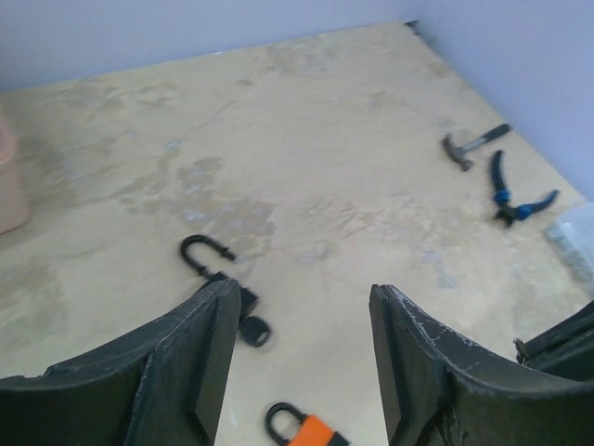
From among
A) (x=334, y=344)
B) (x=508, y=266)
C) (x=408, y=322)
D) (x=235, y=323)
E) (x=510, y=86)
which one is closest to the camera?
(x=408, y=322)

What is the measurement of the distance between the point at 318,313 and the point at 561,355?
0.795 feet

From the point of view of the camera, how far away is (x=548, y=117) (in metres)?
0.674

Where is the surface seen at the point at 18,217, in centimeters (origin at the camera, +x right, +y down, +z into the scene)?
(-25.4, -0.5, 37.9)

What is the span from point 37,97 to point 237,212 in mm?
271

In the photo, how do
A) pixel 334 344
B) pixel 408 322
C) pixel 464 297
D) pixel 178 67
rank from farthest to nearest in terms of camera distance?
pixel 178 67, pixel 464 297, pixel 334 344, pixel 408 322

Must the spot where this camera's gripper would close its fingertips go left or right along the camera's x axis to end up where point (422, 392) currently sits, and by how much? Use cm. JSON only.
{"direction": "right", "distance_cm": 2.1}

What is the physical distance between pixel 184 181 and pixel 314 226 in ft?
0.517

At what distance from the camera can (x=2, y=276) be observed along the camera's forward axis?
0.369 m

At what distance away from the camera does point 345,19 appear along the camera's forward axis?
0.709 m

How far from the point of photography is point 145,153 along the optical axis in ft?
1.558

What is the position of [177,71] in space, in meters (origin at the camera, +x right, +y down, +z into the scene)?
(-0.163, -0.209, 0.562)

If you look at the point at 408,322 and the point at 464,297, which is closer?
the point at 408,322

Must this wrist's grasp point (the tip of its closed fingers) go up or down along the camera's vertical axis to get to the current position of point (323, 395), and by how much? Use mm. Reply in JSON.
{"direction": "down", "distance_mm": 137}

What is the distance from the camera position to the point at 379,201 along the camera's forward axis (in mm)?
519

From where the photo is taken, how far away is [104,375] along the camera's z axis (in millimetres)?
66

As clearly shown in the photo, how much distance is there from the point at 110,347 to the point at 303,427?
0.291 m

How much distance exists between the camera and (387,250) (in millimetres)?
480

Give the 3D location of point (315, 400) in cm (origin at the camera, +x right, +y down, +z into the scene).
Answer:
(1.7, 16.6, 36.9)

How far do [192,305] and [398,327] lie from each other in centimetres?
5.8

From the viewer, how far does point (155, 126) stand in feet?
1.641

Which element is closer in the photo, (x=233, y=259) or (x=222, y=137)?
(x=233, y=259)

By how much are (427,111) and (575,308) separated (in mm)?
367

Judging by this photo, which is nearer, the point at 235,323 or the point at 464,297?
the point at 235,323

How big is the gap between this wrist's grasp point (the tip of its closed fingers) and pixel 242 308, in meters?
0.236

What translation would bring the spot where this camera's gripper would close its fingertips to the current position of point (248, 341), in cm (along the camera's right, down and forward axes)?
(-4.7, 8.2, 21.8)

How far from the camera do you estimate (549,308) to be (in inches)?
19.26
